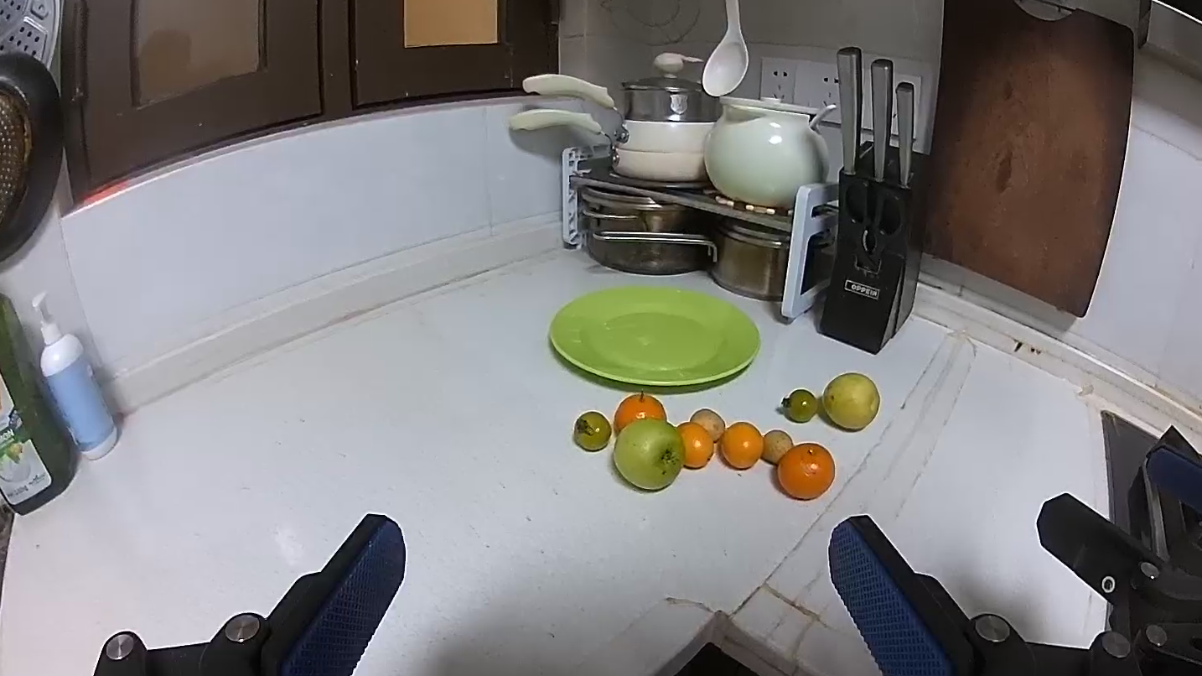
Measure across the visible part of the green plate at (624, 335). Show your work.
Actual span ≈ 22.2 cm
Edges: (550, 336), (759, 336)
Span in pixels = 759 − 550 = 209 px
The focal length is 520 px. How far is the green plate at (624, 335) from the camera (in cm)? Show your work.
Depth = focal length × actual span / span in pixels = 520 × 22.2 / 209 = 55.2 cm
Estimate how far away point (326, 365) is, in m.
0.51
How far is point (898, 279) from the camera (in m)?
0.51
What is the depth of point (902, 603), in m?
0.07
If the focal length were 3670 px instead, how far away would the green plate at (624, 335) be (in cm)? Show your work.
Depth = focal length × actual span / span in pixels = 3670 × 22.2 / 209 = 389.8 cm
